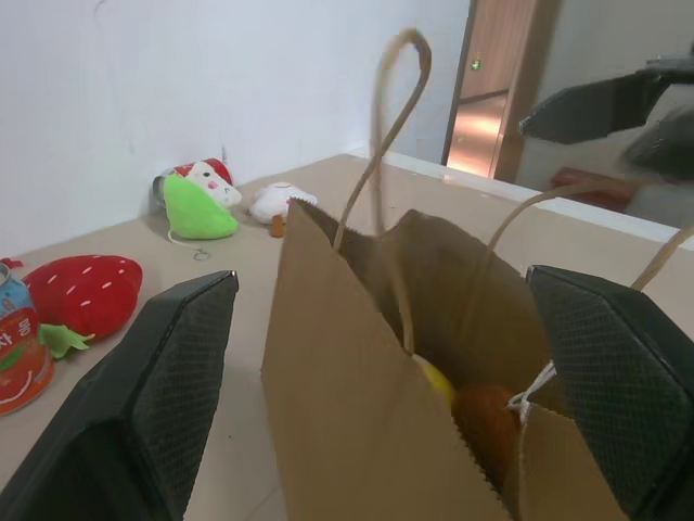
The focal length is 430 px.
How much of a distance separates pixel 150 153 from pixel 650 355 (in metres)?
0.570

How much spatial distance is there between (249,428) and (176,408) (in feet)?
0.749

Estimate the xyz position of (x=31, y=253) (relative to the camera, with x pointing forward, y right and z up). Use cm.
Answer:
(45.3, -33.4, 1.0)

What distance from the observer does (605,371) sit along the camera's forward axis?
73 mm

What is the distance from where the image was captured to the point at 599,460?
0.075m

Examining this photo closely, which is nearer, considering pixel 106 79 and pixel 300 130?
pixel 106 79

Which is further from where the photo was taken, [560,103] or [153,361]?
[560,103]

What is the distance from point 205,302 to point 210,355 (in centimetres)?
1.0

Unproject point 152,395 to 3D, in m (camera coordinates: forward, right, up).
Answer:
(0.061, -0.028, -0.019)

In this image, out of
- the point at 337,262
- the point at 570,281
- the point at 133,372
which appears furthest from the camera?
the point at 337,262

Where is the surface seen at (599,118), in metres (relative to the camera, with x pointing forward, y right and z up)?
(0.213, 0.126, 0.072)

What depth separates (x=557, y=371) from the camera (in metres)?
0.090

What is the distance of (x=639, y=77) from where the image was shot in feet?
0.674

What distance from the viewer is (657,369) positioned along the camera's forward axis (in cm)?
6.2

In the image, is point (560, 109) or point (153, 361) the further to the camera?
point (560, 109)

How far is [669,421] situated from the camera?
0.061 metres

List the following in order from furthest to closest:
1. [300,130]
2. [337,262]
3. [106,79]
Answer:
[300,130]
[106,79]
[337,262]

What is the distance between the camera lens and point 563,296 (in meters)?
0.089

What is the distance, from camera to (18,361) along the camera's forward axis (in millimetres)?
269

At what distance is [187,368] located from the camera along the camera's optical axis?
72 millimetres

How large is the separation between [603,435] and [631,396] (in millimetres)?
11

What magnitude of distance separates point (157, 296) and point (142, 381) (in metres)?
0.023
